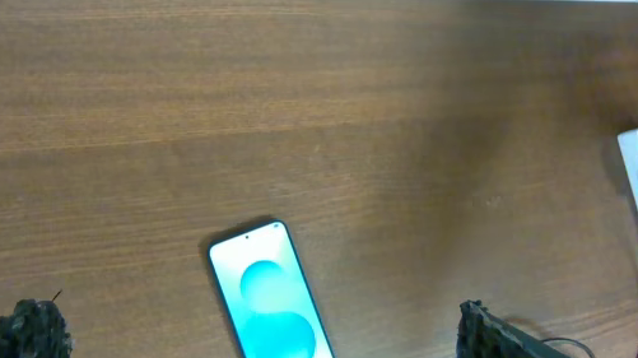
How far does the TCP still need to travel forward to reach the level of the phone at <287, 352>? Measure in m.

Around 0.183 metres to go.

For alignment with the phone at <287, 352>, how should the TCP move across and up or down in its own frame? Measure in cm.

Move the gripper 1.6 centimetres right and 21.5 centimetres down.

